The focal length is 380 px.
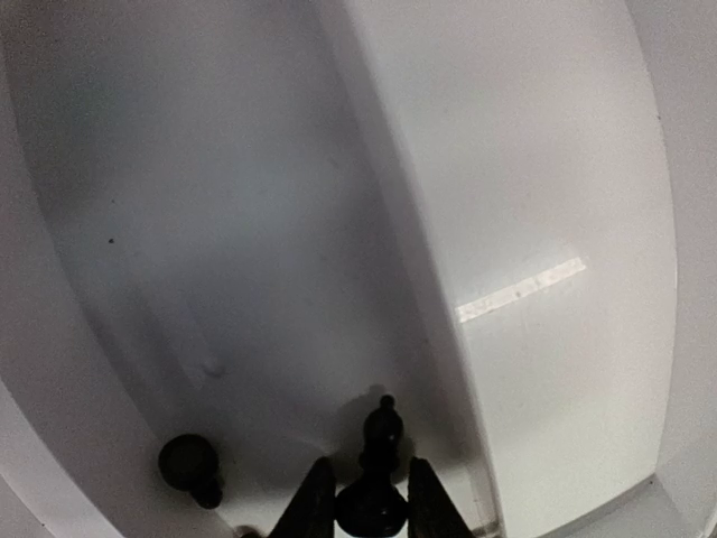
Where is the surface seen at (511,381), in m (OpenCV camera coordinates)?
(0.037, 0.026, 0.090)

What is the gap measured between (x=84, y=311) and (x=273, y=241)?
0.174 feet

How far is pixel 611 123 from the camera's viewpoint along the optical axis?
0.073 m

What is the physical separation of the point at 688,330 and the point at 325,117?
11.7 cm

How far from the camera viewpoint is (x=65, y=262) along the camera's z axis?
71 millimetres

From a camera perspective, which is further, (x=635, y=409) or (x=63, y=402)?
(x=635, y=409)

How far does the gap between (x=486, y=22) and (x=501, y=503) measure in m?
0.136

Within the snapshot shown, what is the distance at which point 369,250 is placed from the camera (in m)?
0.077

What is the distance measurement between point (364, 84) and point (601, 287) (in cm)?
7.5

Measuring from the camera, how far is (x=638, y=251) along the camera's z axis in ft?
0.271

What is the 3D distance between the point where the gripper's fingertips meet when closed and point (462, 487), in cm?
2.9

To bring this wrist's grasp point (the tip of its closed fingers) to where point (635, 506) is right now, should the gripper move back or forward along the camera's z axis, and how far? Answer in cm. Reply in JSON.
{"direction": "forward", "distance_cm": 2.1}

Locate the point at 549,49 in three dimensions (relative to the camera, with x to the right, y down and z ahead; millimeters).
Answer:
(40, -51, 67)

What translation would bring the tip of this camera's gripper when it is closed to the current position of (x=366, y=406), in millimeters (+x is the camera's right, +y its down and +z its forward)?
(-1, -22, -5)

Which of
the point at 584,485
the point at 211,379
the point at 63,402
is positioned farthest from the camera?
the point at 584,485

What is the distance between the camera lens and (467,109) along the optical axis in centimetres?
7.0

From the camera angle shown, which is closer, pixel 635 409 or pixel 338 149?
pixel 338 149

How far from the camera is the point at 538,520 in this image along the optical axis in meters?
0.111

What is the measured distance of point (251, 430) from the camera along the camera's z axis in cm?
8.8

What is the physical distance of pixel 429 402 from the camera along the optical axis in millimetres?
89

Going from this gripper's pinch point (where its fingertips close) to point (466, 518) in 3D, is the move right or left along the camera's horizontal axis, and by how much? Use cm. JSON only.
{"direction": "right", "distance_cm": 3.1}

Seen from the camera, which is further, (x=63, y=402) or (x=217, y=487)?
(x=217, y=487)

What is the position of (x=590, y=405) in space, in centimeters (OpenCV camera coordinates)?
(6.7, 3.8, 9.6)

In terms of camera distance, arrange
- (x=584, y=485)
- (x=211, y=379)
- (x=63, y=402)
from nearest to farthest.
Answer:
(x=63, y=402)
(x=211, y=379)
(x=584, y=485)

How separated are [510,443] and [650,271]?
0.206 ft

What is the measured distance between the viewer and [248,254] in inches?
2.96

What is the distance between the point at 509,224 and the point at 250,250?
55 mm
